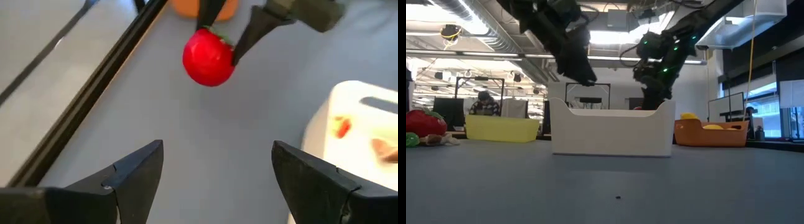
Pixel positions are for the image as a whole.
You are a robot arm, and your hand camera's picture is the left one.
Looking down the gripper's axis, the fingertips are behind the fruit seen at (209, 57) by 13 cm.
